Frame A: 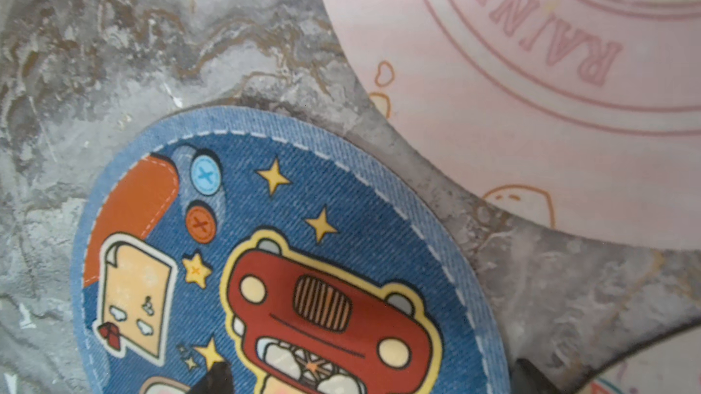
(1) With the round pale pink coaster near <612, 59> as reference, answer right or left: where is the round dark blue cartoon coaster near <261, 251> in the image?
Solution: Left.
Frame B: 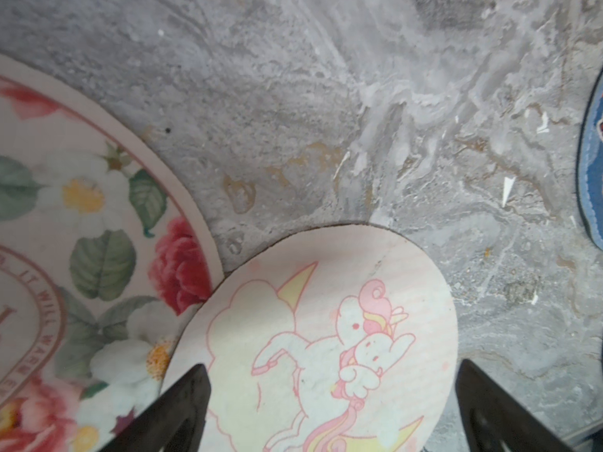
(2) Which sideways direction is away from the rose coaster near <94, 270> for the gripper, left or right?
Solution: Right.
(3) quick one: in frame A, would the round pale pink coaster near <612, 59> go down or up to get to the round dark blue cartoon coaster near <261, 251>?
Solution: Down.
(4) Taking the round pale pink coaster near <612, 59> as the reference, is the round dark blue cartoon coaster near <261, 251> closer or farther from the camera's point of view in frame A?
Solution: Farther.
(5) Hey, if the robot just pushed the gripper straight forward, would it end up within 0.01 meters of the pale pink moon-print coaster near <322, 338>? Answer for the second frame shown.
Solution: No.
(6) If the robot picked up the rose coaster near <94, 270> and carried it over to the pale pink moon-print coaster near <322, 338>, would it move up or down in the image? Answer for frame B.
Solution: Down.
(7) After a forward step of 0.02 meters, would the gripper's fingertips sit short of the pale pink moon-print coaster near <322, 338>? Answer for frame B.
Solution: Yes.
